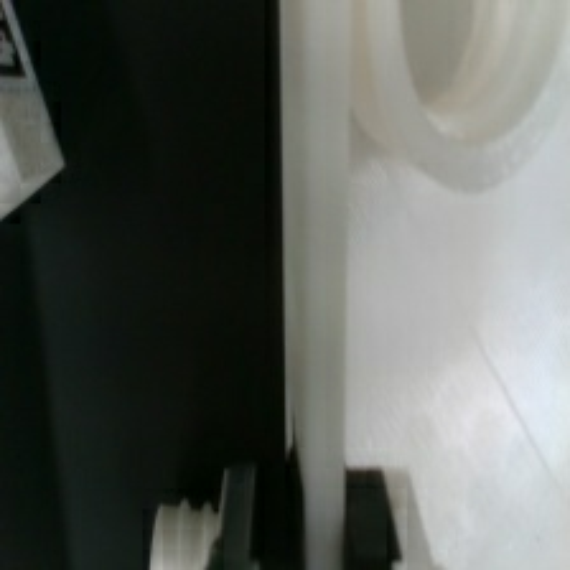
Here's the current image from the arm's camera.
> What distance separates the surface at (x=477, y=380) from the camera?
Close to 14.7 cm.
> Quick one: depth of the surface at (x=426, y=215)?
The depth is 13.7 cm.
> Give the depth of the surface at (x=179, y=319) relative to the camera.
Its depth is about 16.9 cm.
